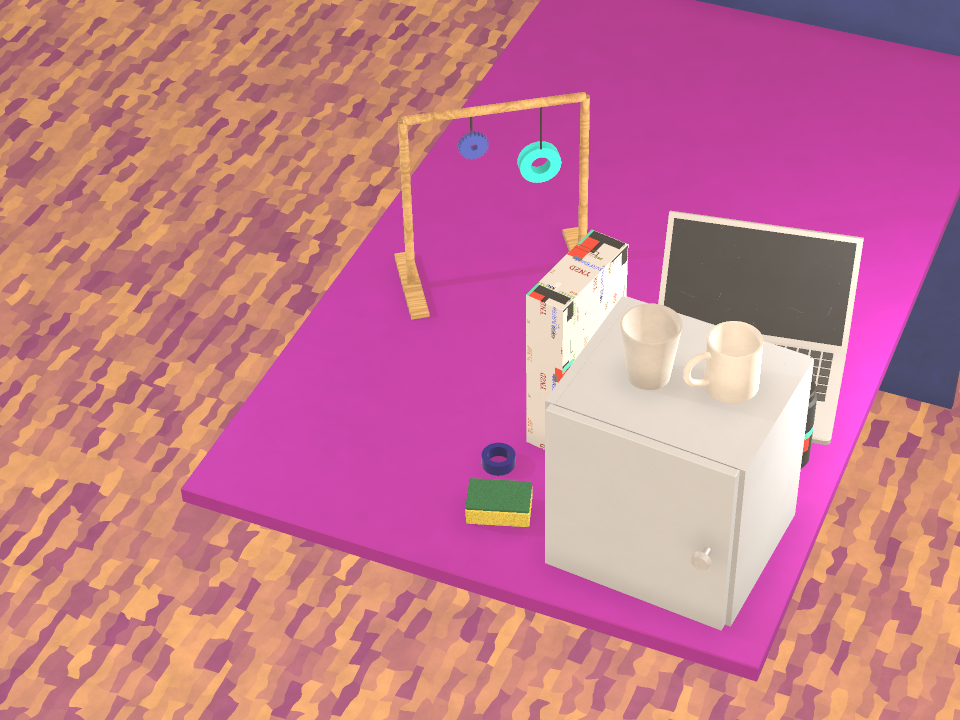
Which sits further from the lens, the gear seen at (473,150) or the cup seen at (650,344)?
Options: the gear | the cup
the gear
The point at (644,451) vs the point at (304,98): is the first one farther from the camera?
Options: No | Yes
No
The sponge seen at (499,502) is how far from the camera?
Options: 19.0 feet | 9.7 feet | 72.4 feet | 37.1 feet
9.7 feet
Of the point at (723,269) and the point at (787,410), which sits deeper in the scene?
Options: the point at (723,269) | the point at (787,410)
the point at (723,269)
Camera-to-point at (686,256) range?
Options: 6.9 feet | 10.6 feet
10.6 feet
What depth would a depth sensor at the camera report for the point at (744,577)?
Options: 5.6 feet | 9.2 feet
9.2 feet
